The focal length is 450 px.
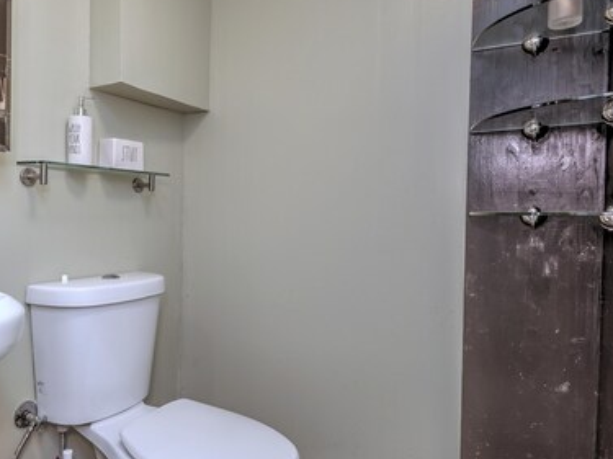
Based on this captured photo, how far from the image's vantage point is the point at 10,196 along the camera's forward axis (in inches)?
42.3

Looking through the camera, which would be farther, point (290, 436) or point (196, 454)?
point (290, 436)

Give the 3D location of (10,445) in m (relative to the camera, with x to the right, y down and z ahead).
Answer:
(-0.77, 0.56, 1.10)

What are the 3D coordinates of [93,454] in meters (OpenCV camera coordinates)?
(-0.66, 0.70, 1.35)

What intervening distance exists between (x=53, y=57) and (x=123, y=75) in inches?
7.6

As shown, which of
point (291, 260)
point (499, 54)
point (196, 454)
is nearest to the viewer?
point (196, 454)

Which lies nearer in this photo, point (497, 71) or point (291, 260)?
point (497, 71)

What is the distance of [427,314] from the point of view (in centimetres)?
137

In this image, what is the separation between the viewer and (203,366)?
168 cm

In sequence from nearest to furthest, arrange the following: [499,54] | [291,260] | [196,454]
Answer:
[196,454], [499,54], [291,260]

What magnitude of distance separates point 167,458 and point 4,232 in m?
0.68

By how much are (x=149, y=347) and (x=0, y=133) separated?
0.71 meters

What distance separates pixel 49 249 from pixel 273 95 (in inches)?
34.0

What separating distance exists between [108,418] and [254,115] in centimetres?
105

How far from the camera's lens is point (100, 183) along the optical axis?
4.37 ft

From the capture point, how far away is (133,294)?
48.1 inches

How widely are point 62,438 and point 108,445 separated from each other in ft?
0.67

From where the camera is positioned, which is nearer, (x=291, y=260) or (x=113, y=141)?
(x=113, y=141)

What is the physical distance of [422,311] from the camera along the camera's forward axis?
1.38m

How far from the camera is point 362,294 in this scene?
4.72 ft

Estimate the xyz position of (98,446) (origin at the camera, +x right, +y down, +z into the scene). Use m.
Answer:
(-0.55, 0.57, 1.13)

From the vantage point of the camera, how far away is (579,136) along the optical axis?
3.97ft

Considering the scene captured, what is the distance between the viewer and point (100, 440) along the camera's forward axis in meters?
1.13
